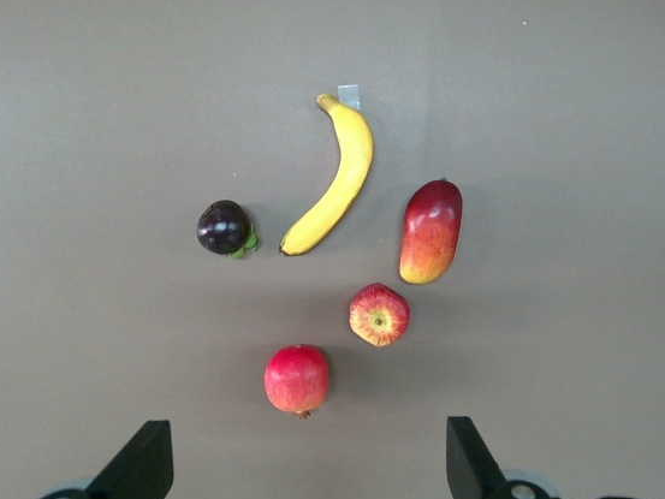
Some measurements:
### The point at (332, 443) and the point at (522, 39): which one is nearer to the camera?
The point at (522, 39), by the look of it.

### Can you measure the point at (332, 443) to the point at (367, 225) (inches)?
Roughly 11.3 inches in a straight line.

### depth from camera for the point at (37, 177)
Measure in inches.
Close to 22.7 inches.

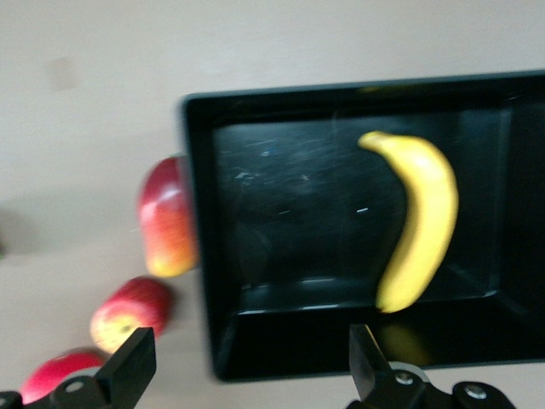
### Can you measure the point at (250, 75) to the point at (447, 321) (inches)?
Roughly 12.7 inches in a straight line.

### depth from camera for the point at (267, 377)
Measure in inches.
Close to 11.2 inches.

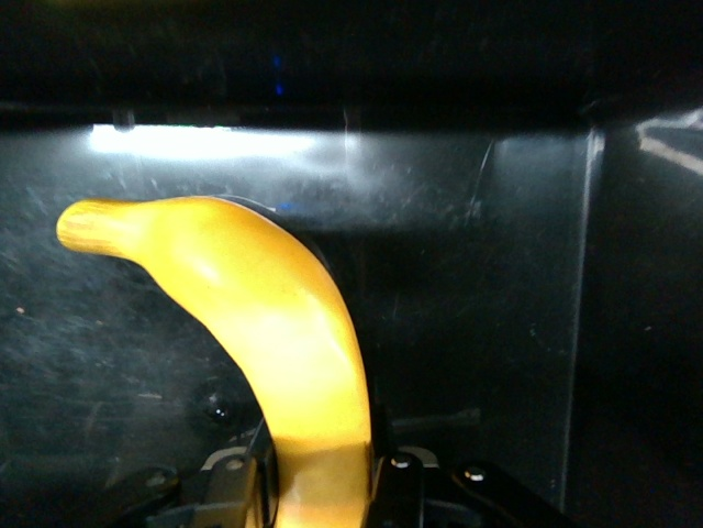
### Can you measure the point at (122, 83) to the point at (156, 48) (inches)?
Roughly 1.1 inches in a straight line.

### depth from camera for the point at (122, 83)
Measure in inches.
Close to 4.8 inches.

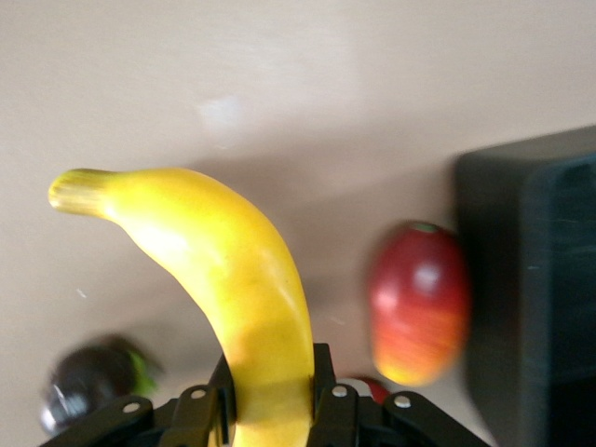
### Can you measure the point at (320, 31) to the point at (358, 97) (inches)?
Roughly 1.8 inches in a straight line.

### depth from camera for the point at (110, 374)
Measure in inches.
Close to 9.4 inches.

